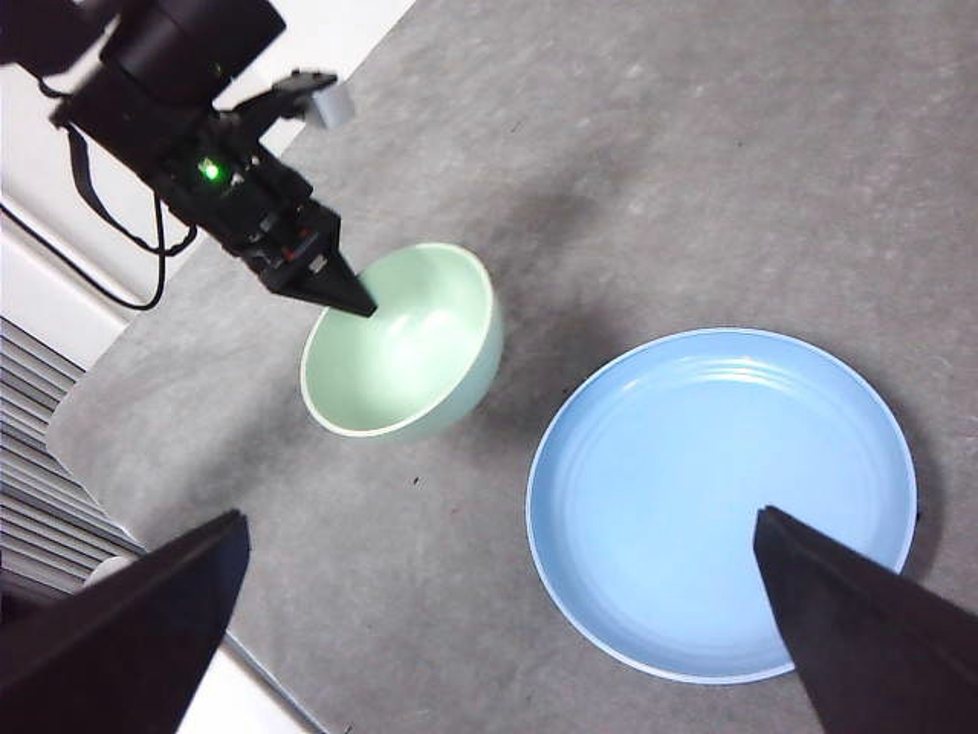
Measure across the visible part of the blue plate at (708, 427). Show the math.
Physical size ≈ 19.5 cm
Edges: (578, 627), (853, 371)
Size in the image = sqrt((853 - 578)^2 + (627 - 371)^2) = 376 px
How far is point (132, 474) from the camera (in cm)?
61.8
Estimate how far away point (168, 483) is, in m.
0.590
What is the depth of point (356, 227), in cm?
68.7
